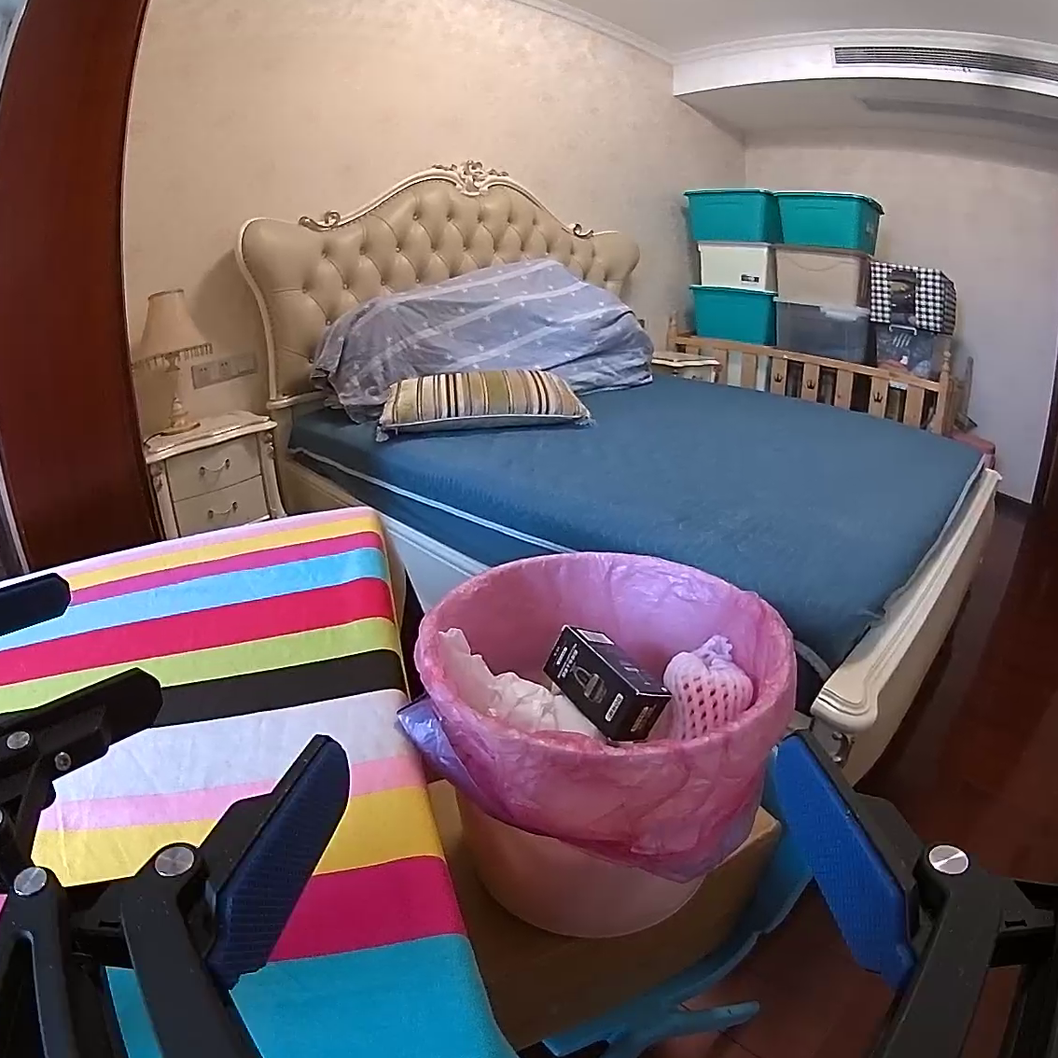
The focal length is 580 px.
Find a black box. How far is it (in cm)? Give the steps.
Pixel: (608, 686)
Endpoints: (556, 641), (652, 728)
Span in pixels = sqrt((652 - 556)^2 + (728 - 641)^2) = 130 px
Real span ≈ 9.1 cm
Distance = focal length * real span / span in pixels = 580 * 9.1 / 130 = 40.6 cm
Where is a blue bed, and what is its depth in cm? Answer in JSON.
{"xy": [702, 466], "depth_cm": 118.9}
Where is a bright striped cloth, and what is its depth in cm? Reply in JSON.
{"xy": [234, 625], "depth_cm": 40.3}
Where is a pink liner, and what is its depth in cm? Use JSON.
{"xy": [608, 784], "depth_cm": 26.1}
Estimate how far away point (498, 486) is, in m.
1.105
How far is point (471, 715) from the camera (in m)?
0.280
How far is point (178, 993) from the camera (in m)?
0.047
